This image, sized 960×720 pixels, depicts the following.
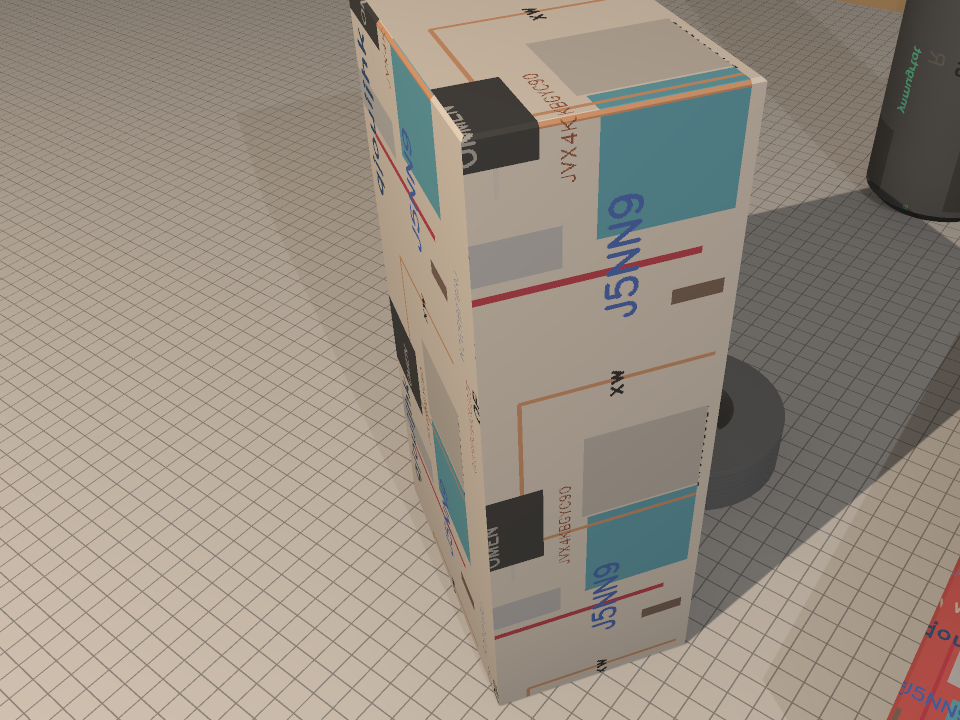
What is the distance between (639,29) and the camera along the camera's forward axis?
0.660 feet

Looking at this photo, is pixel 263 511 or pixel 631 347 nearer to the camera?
pixel 631 347

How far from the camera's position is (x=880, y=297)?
42.6 cm

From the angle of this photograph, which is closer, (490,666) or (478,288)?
(478,288)

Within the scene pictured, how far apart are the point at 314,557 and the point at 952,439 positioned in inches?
9.26

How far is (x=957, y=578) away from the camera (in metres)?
0.271

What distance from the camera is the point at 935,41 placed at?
42.0cm

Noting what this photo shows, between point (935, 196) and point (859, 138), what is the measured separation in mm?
94

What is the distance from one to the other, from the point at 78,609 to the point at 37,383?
12.8 cm

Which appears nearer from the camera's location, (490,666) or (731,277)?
(731,277)

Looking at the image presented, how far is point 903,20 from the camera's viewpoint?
0.440m

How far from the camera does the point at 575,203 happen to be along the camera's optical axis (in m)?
0.183

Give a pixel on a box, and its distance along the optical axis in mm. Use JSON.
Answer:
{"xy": [559, 306], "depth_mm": 198}

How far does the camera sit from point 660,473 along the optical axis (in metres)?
0.242

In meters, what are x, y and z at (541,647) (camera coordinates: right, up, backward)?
(0.017, -0.080, -0.272)

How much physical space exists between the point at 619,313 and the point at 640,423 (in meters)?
0.035

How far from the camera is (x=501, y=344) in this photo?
7.83 inches

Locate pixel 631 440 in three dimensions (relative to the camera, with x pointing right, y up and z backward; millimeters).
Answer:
(36, -19, -230)
